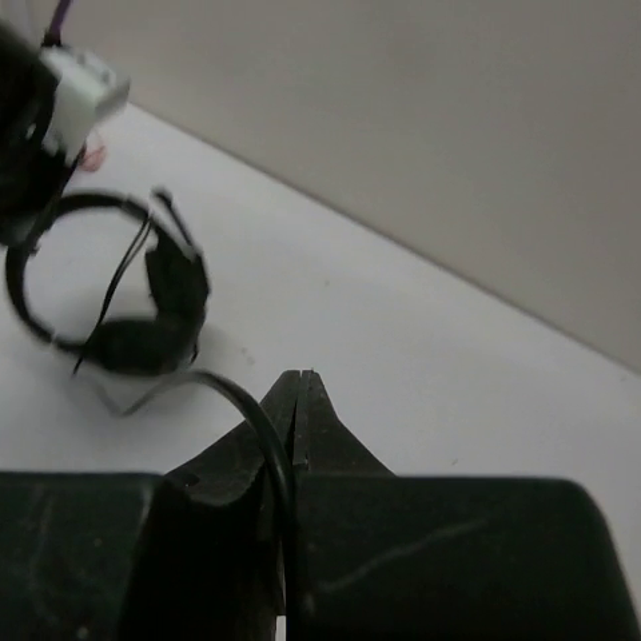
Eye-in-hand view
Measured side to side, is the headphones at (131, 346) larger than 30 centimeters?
no

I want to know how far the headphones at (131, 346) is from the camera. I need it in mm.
approx. 458 millimeters

